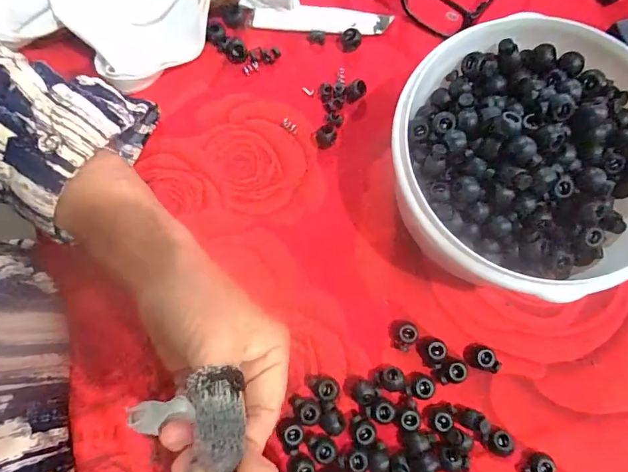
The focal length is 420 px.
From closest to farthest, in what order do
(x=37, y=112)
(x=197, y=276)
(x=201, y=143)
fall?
(x=197, y=276) → (x=37, y=112) → (x=201, y=143)

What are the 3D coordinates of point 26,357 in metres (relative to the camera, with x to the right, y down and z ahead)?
(-0.157, 0.067, 0.235)

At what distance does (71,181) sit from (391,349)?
220 millimetres

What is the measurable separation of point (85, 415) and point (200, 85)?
239 millimetres

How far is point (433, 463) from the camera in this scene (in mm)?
240

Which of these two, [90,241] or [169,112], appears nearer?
[90,241]

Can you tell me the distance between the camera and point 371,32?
329 millimetres

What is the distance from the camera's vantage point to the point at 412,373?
269mm

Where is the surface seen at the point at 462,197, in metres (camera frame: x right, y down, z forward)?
(0.089, -0.023, 0.244)

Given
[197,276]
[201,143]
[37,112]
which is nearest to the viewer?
[197,276]

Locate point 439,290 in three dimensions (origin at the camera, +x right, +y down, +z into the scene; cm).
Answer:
(8.7, 3.8, 28.2)

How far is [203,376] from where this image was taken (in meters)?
0.20

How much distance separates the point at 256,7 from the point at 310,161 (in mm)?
131

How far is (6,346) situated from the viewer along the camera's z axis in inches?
8.93

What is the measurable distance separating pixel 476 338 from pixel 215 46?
0.948 ft

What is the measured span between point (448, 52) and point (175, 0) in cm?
19.8

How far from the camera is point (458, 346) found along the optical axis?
0.896ft

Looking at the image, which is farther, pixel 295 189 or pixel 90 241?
pixel 295 189

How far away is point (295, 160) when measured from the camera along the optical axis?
31.1cm

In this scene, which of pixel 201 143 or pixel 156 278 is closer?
pixel 156 278

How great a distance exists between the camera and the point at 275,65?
0.33 meters

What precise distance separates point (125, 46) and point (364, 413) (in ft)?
0.98

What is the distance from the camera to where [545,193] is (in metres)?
0.24
